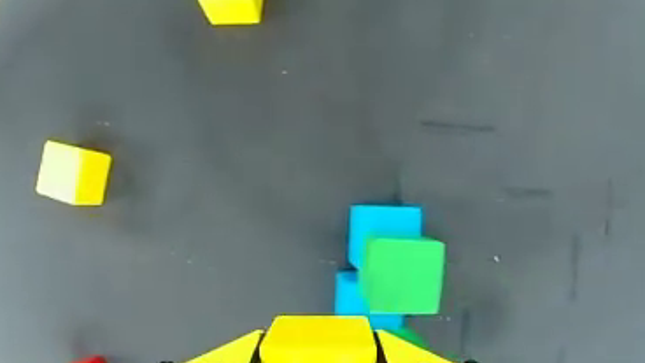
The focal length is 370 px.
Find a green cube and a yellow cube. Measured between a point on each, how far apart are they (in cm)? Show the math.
Green cube: at (404, 267), depth ≈ 14.0 cm
Yellow cube: at (72, 174), depth ≈ 16.0 cm
Difference across the image ≈ 16.8 cm
Depth difference = 16.0 - 14.0 = 2.0 cm
Straight-line distance = √(difference across the image² + depth difference²) = √(16.8² + 2.0²) = 16.9 cm
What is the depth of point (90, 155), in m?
0.168
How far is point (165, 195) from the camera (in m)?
0.193
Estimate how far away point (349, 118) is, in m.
0.197
